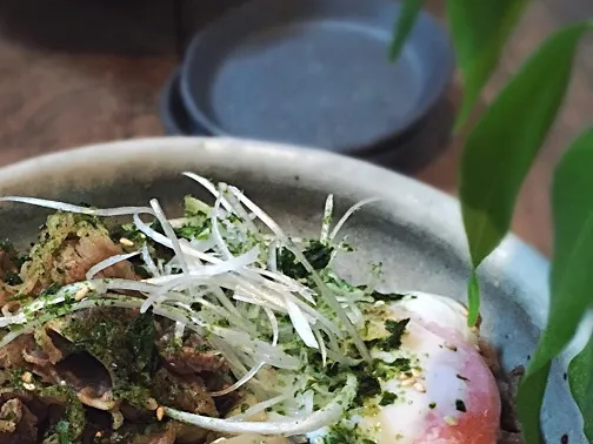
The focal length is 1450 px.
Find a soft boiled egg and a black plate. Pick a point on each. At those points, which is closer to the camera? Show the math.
Soft boiled egg: at (439, 396), depth ≈ 32.8 cm
Black plate: at (381, 155), depth ≈ 46.0 cm
Depths: 32.8 < 46.0
Closer: soft boiled egg
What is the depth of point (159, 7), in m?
0.549
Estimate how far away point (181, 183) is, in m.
0.374
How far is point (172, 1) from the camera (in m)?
0.554
